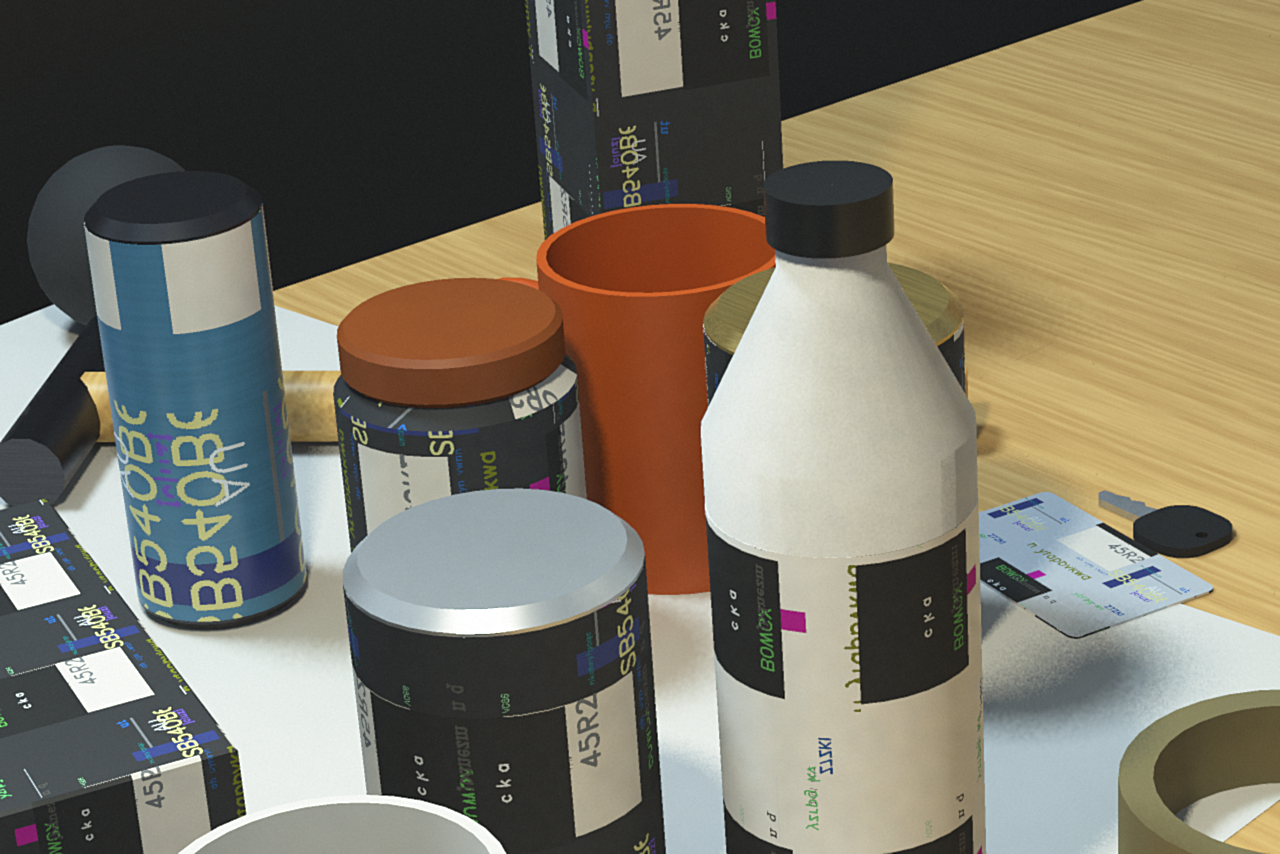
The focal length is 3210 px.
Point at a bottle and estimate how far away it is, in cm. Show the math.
Location: (844, 548)
Opposite edges: (705, 512), (978, 504)
Apparent span = √((978 - 705)² + (512 - 504)²) = 273 px
Actual span ≈ 6.5 cm
Depth = focal length · actual span / apparent span = 3210 · 6.5 / 273 = 76.4 cm
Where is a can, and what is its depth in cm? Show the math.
Location: (197, 397)
Opposite edges: (167, 173), (232, 627)
Apparent span = √((232 - 167)² + (627 - 173)²) = 459 px
Actual span ≈ 14.0 cm
Depth = focal length · actual span / apparent span = 3210 · 14.0 / 459 = 97.9 cm
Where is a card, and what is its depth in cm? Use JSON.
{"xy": [1075, 567], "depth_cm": 99.0}
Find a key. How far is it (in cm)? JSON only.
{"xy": [1172, 526], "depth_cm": 100.7}
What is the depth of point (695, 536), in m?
0.98
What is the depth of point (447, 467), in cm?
91.4
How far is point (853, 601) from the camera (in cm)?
74.9
